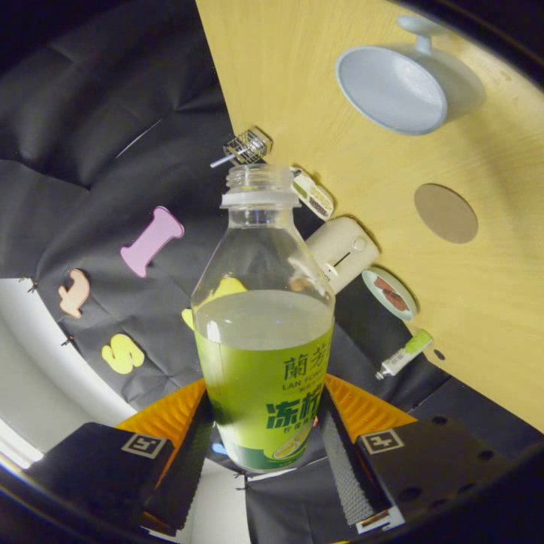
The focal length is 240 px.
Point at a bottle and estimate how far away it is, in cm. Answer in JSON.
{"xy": [264, 299], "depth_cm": 8.7}
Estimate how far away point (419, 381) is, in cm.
77.5
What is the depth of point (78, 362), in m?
1.022
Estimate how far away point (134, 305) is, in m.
0.881
